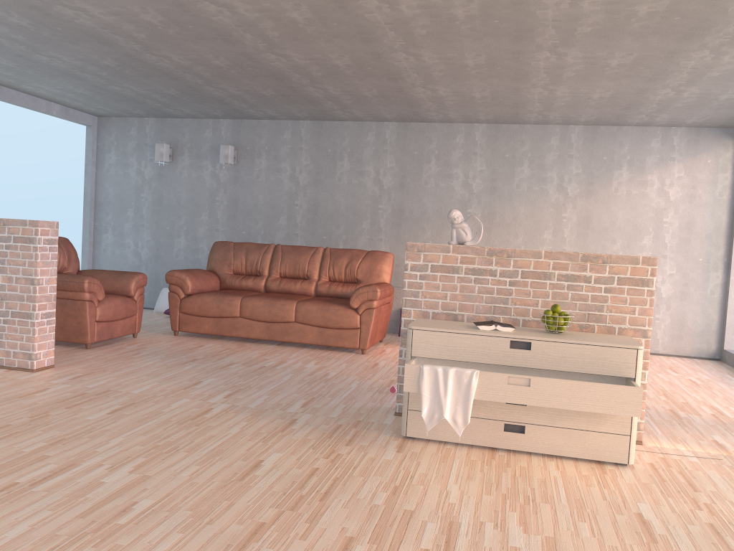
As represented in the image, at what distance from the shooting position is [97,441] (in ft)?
10.1

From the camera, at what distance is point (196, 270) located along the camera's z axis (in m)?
6.61

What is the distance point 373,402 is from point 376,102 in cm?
348

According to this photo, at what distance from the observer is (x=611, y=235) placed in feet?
23.0

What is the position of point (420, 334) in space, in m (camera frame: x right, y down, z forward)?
(0.28, 0.31, 3.36)

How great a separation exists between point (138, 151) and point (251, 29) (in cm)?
437

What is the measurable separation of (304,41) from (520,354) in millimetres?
2800

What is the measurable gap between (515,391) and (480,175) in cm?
460

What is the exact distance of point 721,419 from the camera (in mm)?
4265

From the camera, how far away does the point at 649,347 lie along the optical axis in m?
3.55

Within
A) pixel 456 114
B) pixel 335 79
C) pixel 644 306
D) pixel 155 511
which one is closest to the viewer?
pixel 155 511

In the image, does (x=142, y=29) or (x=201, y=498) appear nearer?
(x=201, y=498)

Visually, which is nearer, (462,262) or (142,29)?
(462,262)

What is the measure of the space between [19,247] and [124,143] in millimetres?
4211

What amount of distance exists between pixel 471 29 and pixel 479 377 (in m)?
2.36

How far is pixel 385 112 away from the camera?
22.9 feet

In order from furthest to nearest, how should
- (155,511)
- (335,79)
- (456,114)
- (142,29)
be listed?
(456,114), (335,79), (142,29), (155,511)

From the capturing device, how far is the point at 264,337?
20.0 feet

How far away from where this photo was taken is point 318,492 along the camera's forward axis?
2.63 metres

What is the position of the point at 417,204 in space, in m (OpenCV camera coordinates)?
(0.59, -0.84, 7.46)

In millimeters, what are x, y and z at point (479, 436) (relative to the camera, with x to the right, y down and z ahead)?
(589, 839, 3316)

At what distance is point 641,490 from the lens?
9.41ft

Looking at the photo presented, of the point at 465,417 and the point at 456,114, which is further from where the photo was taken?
the point at 456,114
